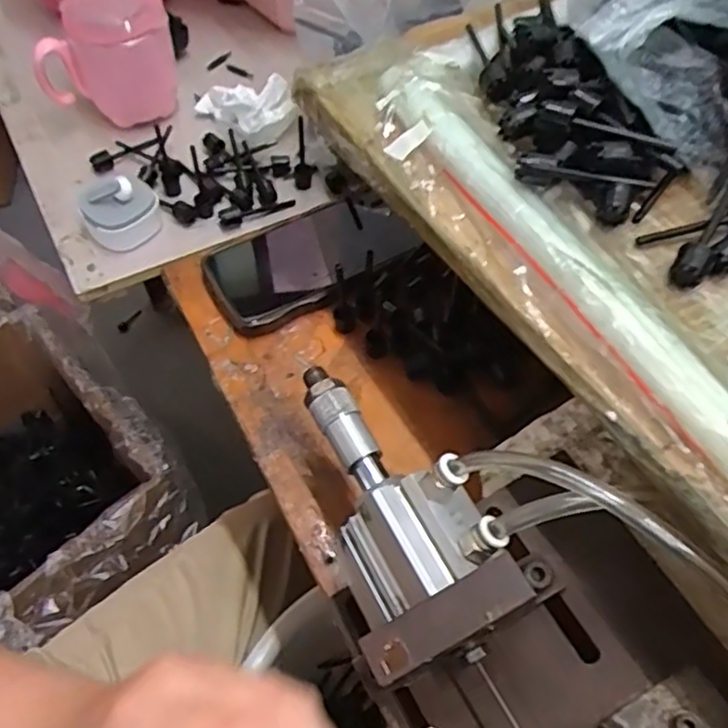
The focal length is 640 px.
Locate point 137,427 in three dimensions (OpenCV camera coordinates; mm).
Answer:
(-245, 69, 678)

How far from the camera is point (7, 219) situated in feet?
4.78

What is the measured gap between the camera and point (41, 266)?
997mm

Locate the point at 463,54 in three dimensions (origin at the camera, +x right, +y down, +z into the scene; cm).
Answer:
(5.5, -17.2, 36.1)

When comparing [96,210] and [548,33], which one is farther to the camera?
[96,210]

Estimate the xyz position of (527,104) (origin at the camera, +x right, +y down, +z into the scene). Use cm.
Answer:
(8.2, -13.0, 32.8)

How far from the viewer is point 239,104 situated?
51.5 centimetres

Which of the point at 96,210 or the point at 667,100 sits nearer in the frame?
the point at 667,100

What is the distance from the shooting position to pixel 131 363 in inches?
51.59

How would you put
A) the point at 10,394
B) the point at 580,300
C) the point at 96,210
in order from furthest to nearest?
the point at 10,394, the point at 96,210, the point at 580,300

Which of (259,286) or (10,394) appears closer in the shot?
(259,286)

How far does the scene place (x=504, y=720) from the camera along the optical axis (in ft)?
0.96

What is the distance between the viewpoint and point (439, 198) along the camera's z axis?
0.32 meters

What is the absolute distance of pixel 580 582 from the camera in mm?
308

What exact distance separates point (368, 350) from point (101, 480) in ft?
1.88

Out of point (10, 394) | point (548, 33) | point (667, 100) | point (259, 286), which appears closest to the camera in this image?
point (667, 100)

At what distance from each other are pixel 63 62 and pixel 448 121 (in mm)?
343

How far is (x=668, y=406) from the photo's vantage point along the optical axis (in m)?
0.25

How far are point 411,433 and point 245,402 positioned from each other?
11.0 centimetres

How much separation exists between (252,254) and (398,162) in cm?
19.0

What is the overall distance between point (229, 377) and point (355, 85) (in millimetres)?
196

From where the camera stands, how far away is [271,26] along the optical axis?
0.63 meters

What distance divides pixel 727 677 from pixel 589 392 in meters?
0.14
